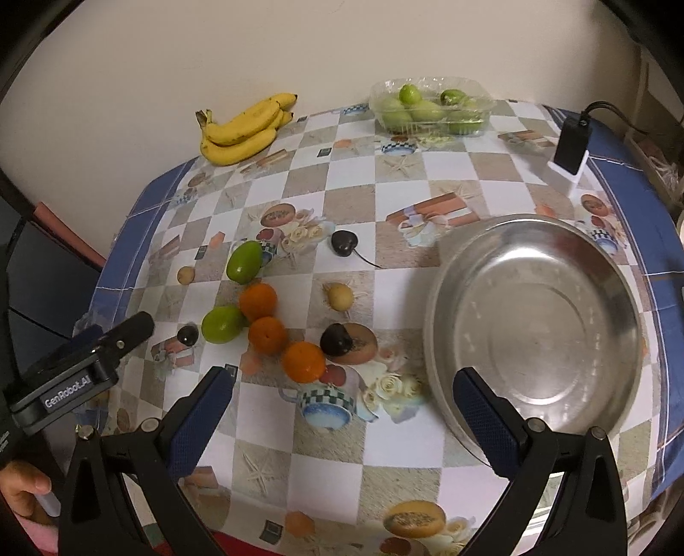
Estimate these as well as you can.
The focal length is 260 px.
- the orange near column 302, row 362 - width: 3.8 cm
- distance camera to the steel bowl: 20.4 cm
